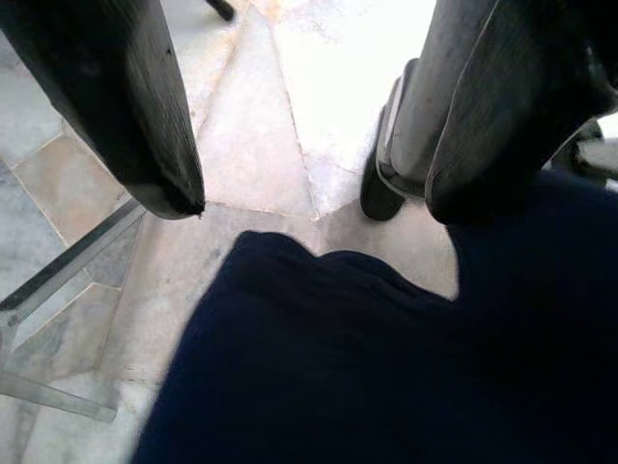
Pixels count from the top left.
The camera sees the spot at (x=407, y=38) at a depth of 0.60 m.
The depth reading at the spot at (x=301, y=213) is 0.60 m.
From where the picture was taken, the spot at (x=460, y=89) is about 0.08 m away.
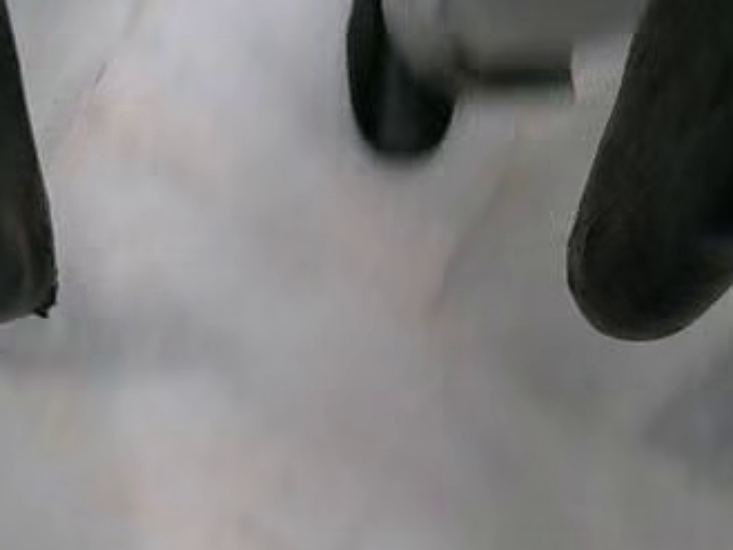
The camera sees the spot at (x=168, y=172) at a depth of 0.60 m.
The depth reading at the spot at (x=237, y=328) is 0.60 m.
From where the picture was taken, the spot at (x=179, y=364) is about 0.60 m away.
